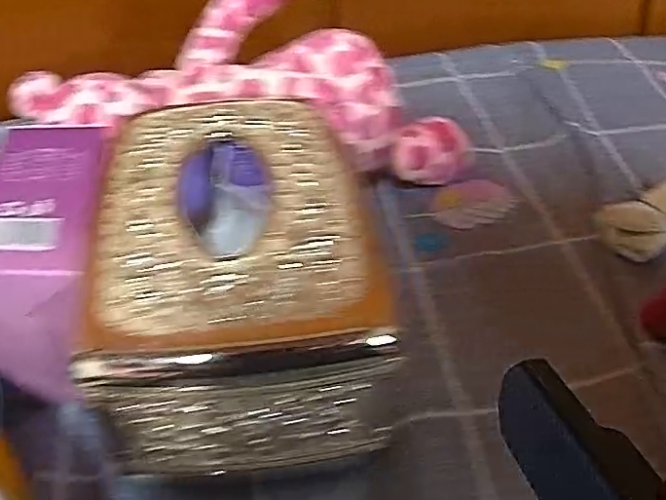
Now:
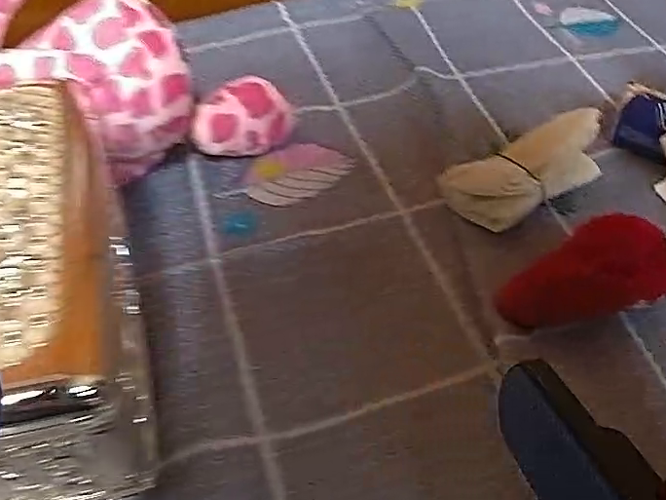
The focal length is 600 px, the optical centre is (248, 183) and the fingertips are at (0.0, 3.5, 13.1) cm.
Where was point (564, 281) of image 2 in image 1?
out of view
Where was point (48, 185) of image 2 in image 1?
[334, 180]
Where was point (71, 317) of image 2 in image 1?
[374, 283]
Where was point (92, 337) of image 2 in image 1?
[391, 300]
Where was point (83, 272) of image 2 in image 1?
[373, 250]
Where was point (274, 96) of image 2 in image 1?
[457, 135]
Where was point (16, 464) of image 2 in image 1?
[305, 408]
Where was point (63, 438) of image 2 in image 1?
[357, 382]
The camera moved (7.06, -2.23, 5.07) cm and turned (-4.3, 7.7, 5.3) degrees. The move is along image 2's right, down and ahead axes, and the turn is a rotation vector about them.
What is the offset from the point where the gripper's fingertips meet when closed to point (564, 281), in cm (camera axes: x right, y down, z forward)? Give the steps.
Match in image 1: out of view, so can't triangulate
Estimated depth ≈ 24.0 cm
Right of the camera ≈ 14.2 cm
Down from the camera ≈ 4.4 cm
Offset = (right, down, depth) - fingertips = (14.2, 4.4, 24.0) - (0.0, 3.5, 13.1) = (14.2, 0.9, 10.9) cm
If I closed now, would that point be between the fingertips? no
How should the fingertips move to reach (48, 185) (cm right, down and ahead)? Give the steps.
Match in image 1: (334, 180)
Lens distortion: small
Without the rotation = (334, 180) rotated by (4.3, -7.7, -5.3) degrees = (250, 131)
Disparity in x = 250 - 48 = 202 px
Pixels from centre = 250 - 248 = 2 px
Depth = (focal length * move right - pixels from centre * move ahead) / disparity = (600 * 7.06 - 2 * 5.07) / 202 = (4236 - 10.14) / 202 = 4225.86 / 202 = 20.9 cm
Right of the camera ≈ -7.3 cm
Down from the camera ≈ 0.1 cm
Offset = (right, down, depth) - fingertips = (-7.3, 0.1, 20.9) - (0.0, 3.5, 13.1) = (-7.3, -3.4, 7.8) cm
If I closed now, would that point be between the fingertips? no
